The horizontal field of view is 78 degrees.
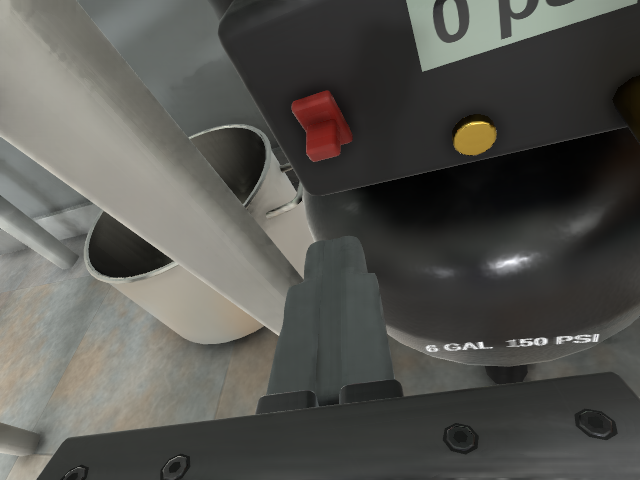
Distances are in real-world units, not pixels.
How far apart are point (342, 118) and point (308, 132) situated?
0.053 feet

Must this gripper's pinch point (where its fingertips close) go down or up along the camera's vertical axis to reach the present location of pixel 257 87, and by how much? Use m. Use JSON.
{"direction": "up", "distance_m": 0.077}

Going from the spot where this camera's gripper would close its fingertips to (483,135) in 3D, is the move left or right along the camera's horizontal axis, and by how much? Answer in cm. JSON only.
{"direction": "right", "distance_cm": 6.2}

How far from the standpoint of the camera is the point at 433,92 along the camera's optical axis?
0.161 meters

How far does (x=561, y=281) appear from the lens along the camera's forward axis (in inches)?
8.23

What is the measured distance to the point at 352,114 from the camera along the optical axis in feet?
0.569

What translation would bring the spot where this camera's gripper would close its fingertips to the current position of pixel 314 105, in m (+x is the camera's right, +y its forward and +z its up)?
(-0.010, 0.008, 0.067)

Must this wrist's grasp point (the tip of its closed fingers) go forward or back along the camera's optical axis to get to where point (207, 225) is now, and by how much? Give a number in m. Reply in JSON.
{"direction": "forward", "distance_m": 0.044}

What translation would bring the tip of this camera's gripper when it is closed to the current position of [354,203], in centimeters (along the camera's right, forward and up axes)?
(1.6, 11.7, 3.7)

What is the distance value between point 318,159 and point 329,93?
0.089 ft

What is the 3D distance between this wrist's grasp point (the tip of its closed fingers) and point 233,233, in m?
0.079

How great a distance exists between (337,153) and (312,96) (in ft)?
0.083

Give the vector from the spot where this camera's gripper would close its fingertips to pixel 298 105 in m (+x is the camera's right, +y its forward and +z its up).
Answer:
(-0.017, 0.010, 0.068)

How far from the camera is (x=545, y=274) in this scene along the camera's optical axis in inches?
8.19

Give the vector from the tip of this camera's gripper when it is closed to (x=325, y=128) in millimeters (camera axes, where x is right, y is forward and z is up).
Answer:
(-5, 13, 59)

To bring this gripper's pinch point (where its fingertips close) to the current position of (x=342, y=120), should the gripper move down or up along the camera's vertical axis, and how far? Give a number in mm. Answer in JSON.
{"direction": "up", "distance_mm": 64}

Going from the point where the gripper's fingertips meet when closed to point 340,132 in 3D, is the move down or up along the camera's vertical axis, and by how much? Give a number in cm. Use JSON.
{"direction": "up", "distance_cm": 6.0}

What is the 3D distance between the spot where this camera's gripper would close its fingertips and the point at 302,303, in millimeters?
44

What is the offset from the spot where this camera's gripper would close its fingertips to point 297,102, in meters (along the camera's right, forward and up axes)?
(-0.017, 0.011, 0.069)

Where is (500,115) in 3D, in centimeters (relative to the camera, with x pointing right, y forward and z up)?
(7.6, 16.6, 5.3)
